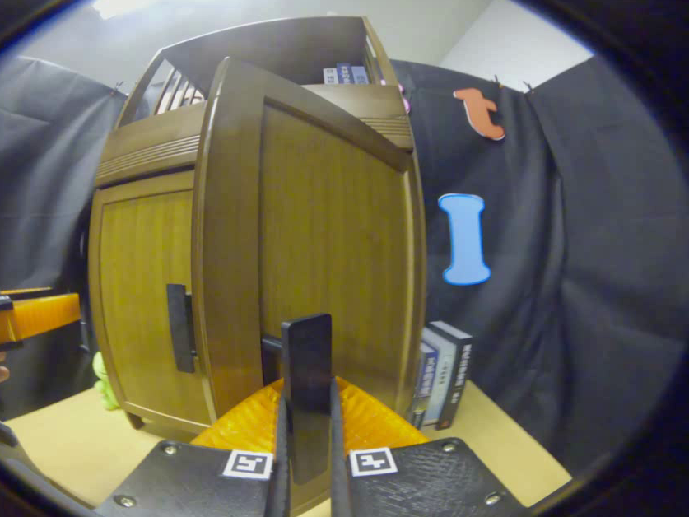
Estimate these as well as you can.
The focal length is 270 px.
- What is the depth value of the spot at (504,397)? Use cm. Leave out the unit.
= 79.7
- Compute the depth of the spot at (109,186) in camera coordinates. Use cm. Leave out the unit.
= 33.1
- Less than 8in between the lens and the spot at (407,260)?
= No.
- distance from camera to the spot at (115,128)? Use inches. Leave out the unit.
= 13.3
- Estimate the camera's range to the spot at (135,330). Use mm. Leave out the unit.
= 336
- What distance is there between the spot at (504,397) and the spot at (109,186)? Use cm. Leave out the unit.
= 144.3
